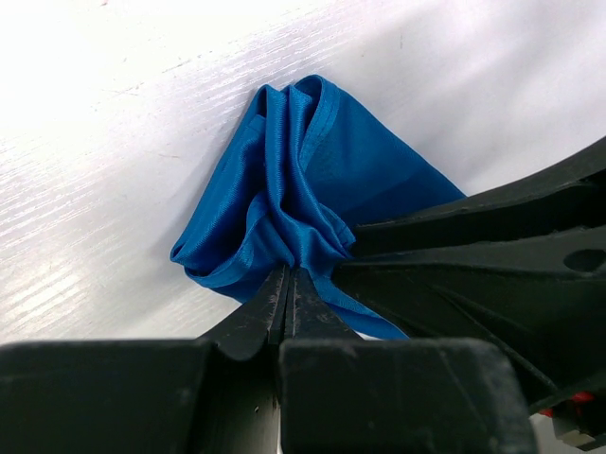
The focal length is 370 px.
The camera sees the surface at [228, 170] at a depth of 14.2 cm.
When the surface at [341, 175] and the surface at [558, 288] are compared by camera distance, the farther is the surface at [341, 175].
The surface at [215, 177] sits 14.4 cm from the camera.
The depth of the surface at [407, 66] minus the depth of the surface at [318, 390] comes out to 14.1 cm.
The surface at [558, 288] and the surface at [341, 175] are 9.4 cm apart.
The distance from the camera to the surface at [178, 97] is 13.6 cm.
